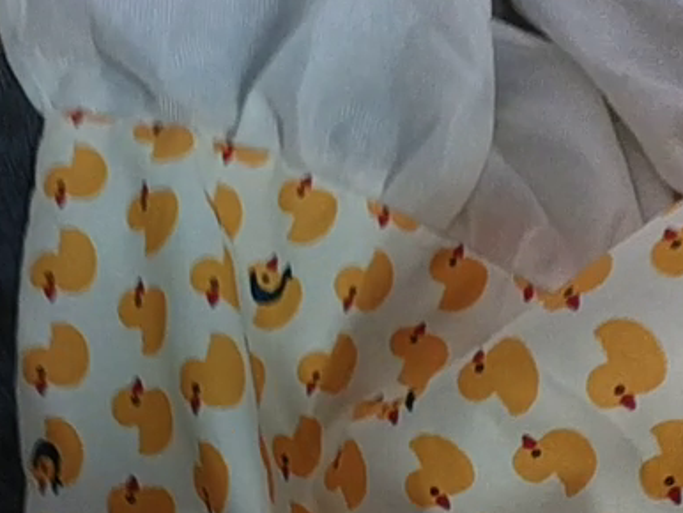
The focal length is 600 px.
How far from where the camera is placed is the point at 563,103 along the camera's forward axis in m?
0.178

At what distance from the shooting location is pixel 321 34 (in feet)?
0.471

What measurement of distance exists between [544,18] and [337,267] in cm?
11.9

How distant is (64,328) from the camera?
0.431 ft

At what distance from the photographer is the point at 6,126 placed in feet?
0.462

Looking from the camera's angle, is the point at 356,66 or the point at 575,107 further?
the point at 575,107

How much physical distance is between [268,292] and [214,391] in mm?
27

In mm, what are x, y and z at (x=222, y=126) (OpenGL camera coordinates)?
(-30, 34, -150)

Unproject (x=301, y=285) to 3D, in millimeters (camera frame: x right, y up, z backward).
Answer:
(-10, -7, -146)

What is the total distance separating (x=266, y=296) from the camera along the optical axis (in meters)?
0.144

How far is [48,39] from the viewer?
0.457 feet

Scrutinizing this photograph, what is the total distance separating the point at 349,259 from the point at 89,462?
3.17 inches

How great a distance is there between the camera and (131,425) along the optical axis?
0.131 metres

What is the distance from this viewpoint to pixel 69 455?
0.126m

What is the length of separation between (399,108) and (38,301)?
0.101 metres

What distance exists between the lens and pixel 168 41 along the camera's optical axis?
141mm

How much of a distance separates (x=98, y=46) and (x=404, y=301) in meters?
0.102

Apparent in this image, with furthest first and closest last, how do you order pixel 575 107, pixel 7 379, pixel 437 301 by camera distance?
pixel 575 107
pixel 437 301
pixel 7 379

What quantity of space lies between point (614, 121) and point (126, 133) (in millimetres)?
153

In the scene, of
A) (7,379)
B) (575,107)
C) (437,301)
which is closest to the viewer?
(7,379)

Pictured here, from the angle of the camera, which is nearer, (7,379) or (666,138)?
(7,379)

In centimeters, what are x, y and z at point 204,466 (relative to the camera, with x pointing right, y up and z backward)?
(-3.1, -4.9, -13.1)

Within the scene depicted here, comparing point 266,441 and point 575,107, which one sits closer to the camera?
point 266,441
